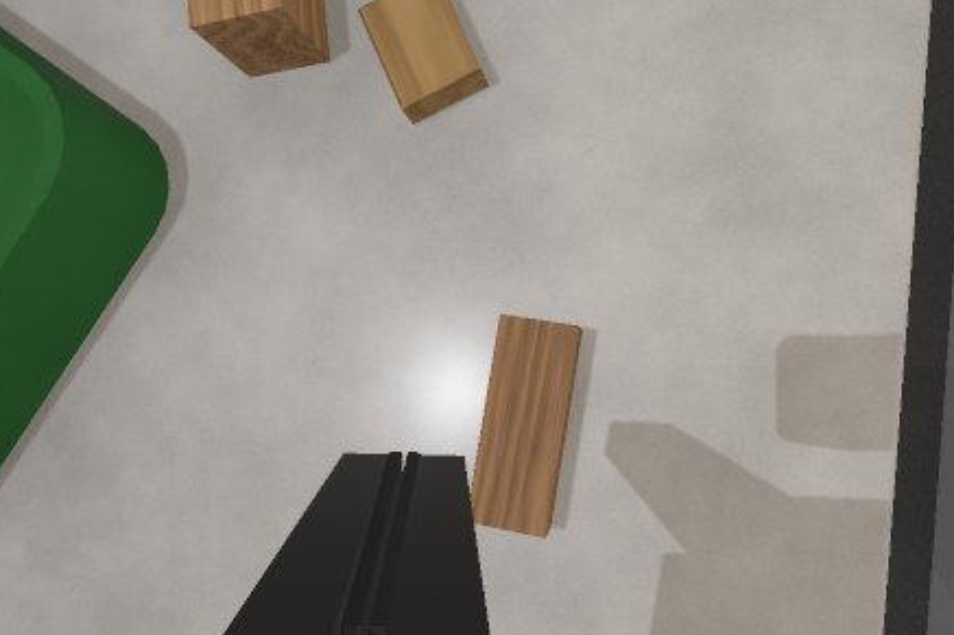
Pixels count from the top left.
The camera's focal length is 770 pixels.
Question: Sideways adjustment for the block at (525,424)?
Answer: right by 0.9 inches

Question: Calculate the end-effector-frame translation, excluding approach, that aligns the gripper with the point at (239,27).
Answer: left by 2.4 inches and up by 3.0 inches

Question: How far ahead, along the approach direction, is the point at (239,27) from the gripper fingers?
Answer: 5.7 inches

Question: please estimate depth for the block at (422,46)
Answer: 9.2 inches

